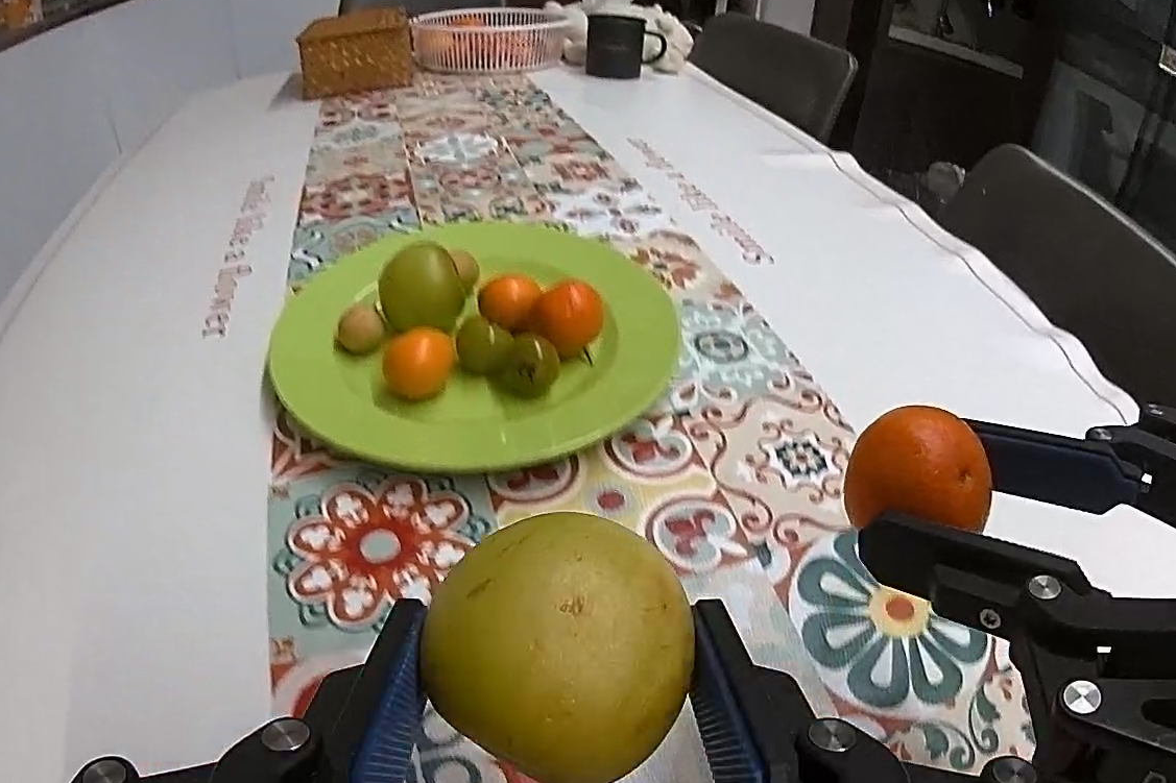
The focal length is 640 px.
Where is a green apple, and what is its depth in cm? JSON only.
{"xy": [417, 286], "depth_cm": 31.8}
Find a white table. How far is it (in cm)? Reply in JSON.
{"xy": [929, 306], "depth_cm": 41.4}
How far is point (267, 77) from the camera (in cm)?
90.1
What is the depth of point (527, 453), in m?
0.267
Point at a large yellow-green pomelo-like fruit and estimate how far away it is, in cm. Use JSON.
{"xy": [558, 650], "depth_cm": 8.9}
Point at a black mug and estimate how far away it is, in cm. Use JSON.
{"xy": [618, 46], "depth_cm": 78.4}
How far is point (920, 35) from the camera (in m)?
1.616
